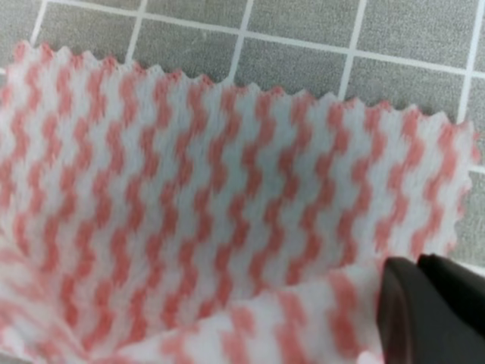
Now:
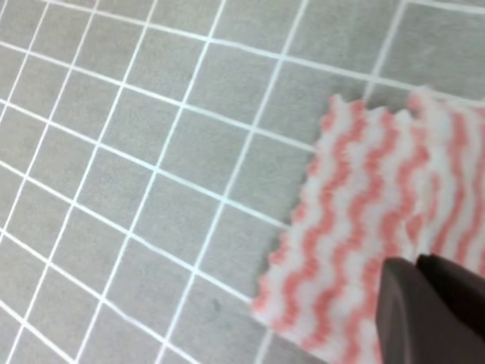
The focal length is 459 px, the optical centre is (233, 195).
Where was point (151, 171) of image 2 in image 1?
out of view
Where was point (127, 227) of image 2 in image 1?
out of view
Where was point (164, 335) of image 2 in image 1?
out of view
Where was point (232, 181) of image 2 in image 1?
out of view
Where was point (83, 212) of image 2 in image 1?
out of view
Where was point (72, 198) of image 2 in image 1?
out of view
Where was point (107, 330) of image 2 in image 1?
out of view
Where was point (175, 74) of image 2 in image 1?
out of view
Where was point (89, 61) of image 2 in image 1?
out of view
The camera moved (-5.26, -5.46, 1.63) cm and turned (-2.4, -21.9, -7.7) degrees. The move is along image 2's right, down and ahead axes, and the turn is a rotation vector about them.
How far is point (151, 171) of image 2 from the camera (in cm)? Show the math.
In image 1: out of view, so can't triangulate
Depth ≈ 26.5 cm
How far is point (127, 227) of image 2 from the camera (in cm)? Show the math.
In image 1: out of view, so can't triangulate
Depth ≈ 26.5 cm
